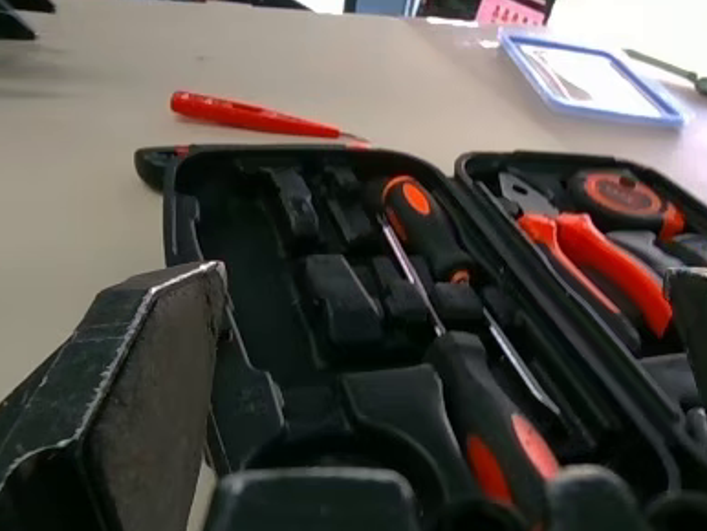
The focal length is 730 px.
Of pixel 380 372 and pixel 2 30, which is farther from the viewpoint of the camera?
pixel 2 30

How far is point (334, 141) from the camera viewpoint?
434mm

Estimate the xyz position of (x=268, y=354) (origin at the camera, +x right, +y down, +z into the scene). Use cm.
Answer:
(-3.1, 3.2, 26.8)

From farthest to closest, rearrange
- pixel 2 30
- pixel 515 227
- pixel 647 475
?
pixel 2 30 > pixel 515 227 > pixel 647 475

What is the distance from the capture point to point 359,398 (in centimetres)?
23.1

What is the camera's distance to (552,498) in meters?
0.050

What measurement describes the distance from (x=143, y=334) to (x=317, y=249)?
0.249 meters

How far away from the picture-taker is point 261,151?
353mm

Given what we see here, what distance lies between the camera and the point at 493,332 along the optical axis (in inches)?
11.01

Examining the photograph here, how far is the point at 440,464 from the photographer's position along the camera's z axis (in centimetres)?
21.3

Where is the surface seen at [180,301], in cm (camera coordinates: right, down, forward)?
(-2.0, 0.4, 8.5)

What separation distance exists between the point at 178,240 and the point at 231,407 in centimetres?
9.3

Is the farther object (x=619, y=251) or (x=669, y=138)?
(x=669, y=138)

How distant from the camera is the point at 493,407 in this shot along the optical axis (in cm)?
23.3

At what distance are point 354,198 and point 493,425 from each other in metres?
0.161

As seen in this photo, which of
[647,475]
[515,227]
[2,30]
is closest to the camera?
[647,475]

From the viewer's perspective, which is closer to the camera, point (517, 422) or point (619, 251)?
point (517, 422)

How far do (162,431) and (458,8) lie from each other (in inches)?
45.07

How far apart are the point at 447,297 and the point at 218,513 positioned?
0.805ft

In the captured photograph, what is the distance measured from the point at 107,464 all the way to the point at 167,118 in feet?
1.290

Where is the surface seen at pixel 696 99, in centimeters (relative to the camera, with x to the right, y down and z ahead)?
(34.9, -17.0, 71.5)

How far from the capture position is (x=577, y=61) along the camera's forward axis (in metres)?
0.700

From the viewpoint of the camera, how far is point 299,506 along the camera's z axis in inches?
1.92
